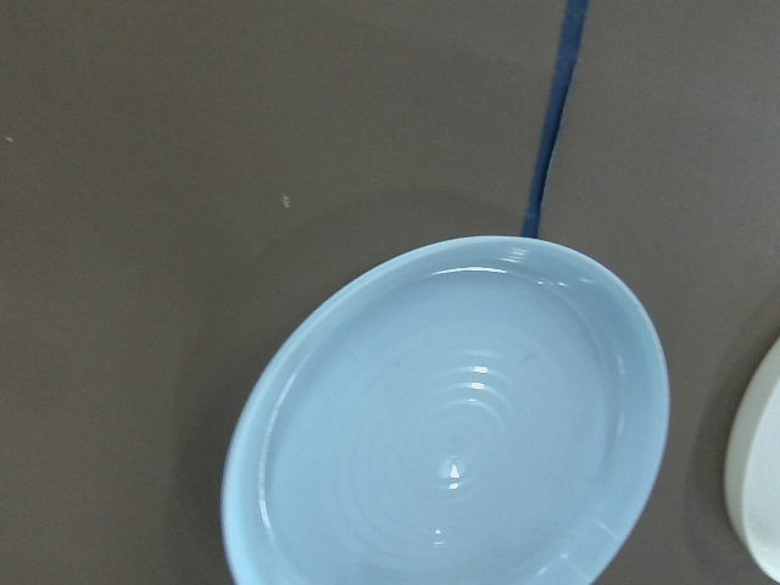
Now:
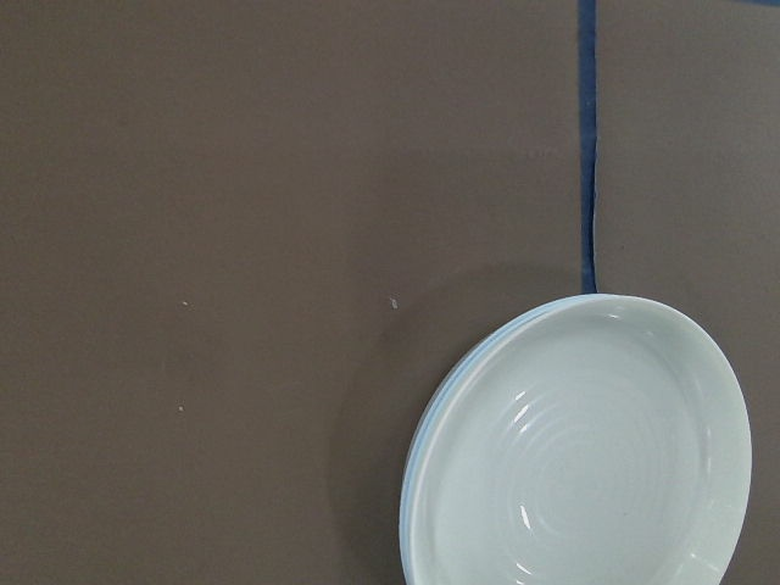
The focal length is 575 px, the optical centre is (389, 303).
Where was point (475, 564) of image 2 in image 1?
[330, 522]
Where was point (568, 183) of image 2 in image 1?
[530, 106]
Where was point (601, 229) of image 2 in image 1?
[558, 172]
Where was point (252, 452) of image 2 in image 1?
[77, 344]
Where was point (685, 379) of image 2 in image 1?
[616, 364]
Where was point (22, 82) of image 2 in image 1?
out of view
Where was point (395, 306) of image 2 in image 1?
[287, 205]
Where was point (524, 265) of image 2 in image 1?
[458, 192]
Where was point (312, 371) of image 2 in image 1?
[169, 261]
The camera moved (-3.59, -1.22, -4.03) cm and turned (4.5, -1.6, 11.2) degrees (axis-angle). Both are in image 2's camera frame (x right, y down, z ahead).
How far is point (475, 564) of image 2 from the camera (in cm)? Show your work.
Same point in image 1: (330, 522)
Lens distortion: small
Corrected for the turn = (330, 522) rotated by (-4.5, 1.6, -11.2) degrees = (394, 581)
Shift in x = 394 - 475 = -81 px
Pixels from centre = 394 - 389 = 5 px
Depth = (focal length * move right - pixels from centre * move ahead) / shift = (575 * (-3.59) - 5 * (-4.03)) / (-81) = (-2064.25 - (-20.15)) / (-81) = -2044.1 / (-81) = 25.2 cm
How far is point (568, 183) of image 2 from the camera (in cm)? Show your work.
Same point in image 1: (530, 106)
Lens distortion: small
Corrected for the turn = (530, 106) rotated by (-4.5, 1.6, -11.2) degrees = (507, 129)
Shift in x = 507 - 568 = -61 px
Pixels from centre = 507 - 389 = 118 px
Depth = (focal length * move right - pixels from centre * move ahead) / shift = (575 * (-3.59) - 118 * (-4.03)) / (-61) = (-2064.25 - (-475.54)) / (-61) = -1588.71 / (-61) = 26.0 cm
